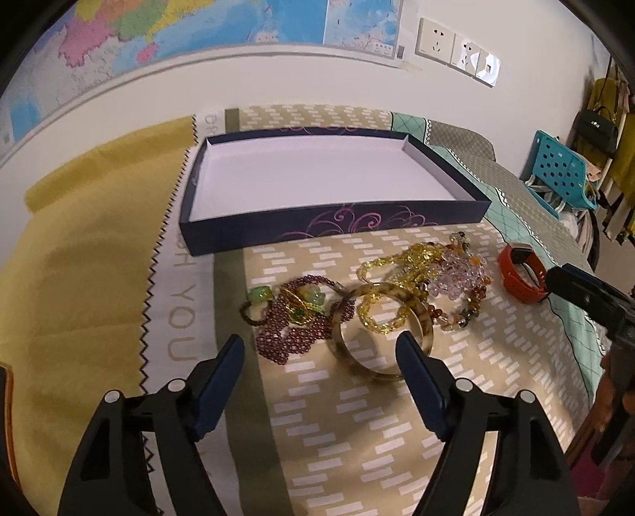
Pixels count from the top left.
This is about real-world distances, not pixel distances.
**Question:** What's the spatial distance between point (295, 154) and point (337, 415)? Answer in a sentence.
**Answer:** The straight-line distance between point (295, 154) and point (337, 415) is 0.283 m.

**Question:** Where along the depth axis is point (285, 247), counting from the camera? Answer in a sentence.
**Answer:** Point (285, 247) has a depth from the camera of 0.180 m.

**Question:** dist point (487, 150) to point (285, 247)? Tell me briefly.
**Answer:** Straight-line distance, point (487, 150) to point (285, 247): 0.593 m.

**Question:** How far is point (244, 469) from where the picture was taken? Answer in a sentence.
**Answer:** Relative to the camera, point (244, 469) sits at a depth of 0.086 m.

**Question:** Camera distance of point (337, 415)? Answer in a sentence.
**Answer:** Measured from the camera, point (337, 415) is 0.110 m away.

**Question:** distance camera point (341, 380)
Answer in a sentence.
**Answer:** The scene depth at point (341, 380) is 0.122 m.

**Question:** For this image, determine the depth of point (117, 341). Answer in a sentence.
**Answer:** Point (117, 341) has a depth from the camera of 0.115 m.

